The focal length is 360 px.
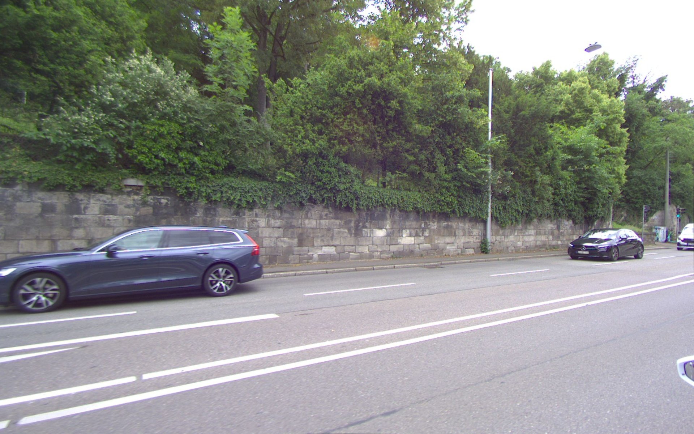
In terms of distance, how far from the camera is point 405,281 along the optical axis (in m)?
8.91

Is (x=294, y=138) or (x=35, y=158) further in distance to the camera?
(x=294, y=138)

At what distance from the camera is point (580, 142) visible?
2182 centimetres

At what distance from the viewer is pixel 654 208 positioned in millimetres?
34819

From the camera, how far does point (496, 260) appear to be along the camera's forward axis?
1395cm

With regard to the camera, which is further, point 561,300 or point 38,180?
point 38,180

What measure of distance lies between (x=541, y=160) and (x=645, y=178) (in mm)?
23158

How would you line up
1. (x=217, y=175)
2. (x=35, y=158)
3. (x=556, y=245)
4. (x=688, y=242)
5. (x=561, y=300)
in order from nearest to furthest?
(x=561, y=300) < (x=35, y=158) < (x=217, y=175) < (x=556, y=245) < (x=688, y=242)

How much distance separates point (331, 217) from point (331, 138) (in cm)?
274

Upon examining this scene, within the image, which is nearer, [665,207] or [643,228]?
[643,228]

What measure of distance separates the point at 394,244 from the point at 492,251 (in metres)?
5.28

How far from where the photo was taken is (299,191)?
12139 millimetres

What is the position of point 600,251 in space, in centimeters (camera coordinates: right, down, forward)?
(1116, 134, 1586)

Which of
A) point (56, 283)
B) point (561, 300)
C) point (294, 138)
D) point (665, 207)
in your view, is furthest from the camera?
point (665, 207)

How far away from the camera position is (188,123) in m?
10.1

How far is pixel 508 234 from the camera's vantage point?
18780mm

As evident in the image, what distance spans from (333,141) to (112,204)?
23.1 feet

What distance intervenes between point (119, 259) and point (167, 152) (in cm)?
441

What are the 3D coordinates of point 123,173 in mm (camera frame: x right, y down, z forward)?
(-6133, -1188, 9634)

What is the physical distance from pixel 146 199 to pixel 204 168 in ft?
5.74

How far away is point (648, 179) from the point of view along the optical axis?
34.0 m

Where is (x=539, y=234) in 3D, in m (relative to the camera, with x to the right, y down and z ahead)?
(10.80, 0.84, 20.27)

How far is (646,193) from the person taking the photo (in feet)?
113
